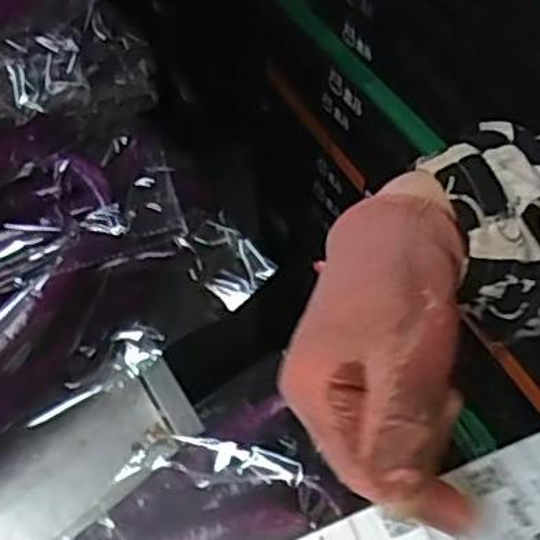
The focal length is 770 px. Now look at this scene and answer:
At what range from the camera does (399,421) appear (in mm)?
277

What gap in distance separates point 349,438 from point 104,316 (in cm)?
31.1

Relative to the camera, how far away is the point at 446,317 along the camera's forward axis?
0.291 meters

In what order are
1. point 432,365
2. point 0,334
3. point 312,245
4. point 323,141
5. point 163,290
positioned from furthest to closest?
point 312,245 > point 323,141 > point 163,290 > point 0,334 > point 432,365

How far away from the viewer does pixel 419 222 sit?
311 mm

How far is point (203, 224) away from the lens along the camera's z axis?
596mm

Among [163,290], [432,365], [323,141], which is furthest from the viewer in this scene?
[323,141]

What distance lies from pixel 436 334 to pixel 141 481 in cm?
26.2

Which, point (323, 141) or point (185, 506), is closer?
point (185, 506)

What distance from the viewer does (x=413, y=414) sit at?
0.277 meters

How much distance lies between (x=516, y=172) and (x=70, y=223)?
0.307 m

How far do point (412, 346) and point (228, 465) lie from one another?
0.230 meters

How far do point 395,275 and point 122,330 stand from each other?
1.011 ft

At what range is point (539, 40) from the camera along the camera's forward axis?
530 millimetres

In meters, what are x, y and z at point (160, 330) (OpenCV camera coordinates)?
(-0.080, 0.044, 0.569)

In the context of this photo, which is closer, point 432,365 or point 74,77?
point 432,365

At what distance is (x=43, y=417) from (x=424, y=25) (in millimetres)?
416

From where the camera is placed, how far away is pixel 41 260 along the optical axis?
1.687 ft

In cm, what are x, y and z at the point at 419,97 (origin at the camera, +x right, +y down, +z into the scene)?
(12.9, -14.9, 66.7)

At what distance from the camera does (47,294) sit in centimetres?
51.2

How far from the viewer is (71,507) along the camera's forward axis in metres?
0.520

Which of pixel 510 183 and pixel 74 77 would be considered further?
pixel 74 77

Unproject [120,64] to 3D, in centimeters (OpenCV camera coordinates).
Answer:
(-11.0, -15.2, 57.4)
